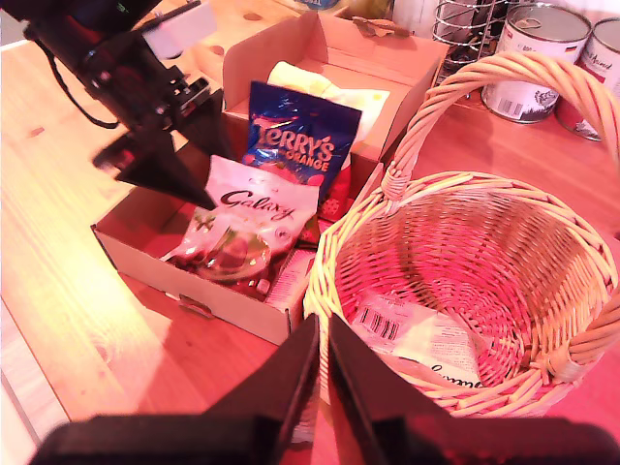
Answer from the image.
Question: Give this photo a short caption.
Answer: Robot gripper reaching for packaged sweets

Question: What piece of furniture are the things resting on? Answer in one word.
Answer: Table

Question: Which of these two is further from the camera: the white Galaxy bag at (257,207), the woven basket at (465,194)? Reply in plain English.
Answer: The white Galaxy bag lies farther out.

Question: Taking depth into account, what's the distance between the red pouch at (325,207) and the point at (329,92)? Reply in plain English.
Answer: Straight line: 4.4 inches.

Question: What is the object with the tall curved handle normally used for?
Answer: It is used for holding and carrying things.

